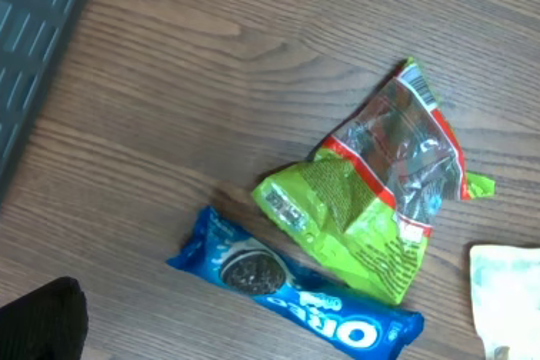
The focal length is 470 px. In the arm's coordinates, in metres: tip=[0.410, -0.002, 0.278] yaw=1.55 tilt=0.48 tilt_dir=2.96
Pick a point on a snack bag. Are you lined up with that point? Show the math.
Snack bag: pixel (355, 199)
Where the gripper would land: (295, 194)
Offset right in the image ≈ 0.043 m
Offset up in the image ≈ -0.003 m
Image right, in the arm's axes = (cos(yaw), sin(yaw)) = (cos(1.55), sin(1.55)) = (0.021, 1.000)
Image up, in the arm's axes = (-sin(yaw), cos(yaw)) = (-1.000, 0.021)
Move = offset right · image right + offset up · image up = 0.043 · (0.021, 1.000) + (-0.003) · (-1.000, 0.021) = (0.004, 0.043) m
New position = tip + move = (0.410, -0.002) + (0.004, 0.043) = (0.414, 0.041) m
Distance to move = √(0.004² + 0.043²) = 0.043 m
Lined up (within 0.02 m)? 0.043 ≥ 0.02, so no
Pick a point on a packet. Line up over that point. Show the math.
Packet: pixel (367, 327)
Where the gripper would land: (295, 194)
Offset right in the image ≈ 0.054 m
Offset up in the image ≈ -0.098 m
Image right, in the arm's axes = (cos(yaw), sin(yaw)) = (cos(1.55), sin(1.55)) = (0.021, 1.000)
Image up, in the arm's axes = (-sin(yaw), cos(yaw)) = (-1.000, 0.021)
Move = offset right · image right + offset up · image up = 0.054 · (0.021, 1.000) + (-0.098) · (-1.000, 0.021) = (0.099, 0.052) m
New position = tip + move = (0.410, -0.002) + (0.099, 0.052) = (0.509, 0.050) m
Distance to move = √(0.099² + 0.052²) = 0.112 m
Lined up already (within 0.02 m)? 0.112 ≥ 0.02, so no
